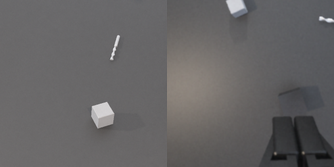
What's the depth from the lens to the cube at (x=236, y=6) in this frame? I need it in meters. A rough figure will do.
0.35 m
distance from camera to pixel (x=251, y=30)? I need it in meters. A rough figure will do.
0.38 m
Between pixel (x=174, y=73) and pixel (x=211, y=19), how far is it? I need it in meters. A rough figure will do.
0.14 m
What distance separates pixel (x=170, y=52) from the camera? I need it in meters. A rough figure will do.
0.42 m
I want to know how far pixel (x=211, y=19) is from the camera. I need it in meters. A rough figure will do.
0.39 m
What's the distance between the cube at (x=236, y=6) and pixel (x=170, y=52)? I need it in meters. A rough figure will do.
0.18 m
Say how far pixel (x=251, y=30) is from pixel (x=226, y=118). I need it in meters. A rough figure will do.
0.19 m
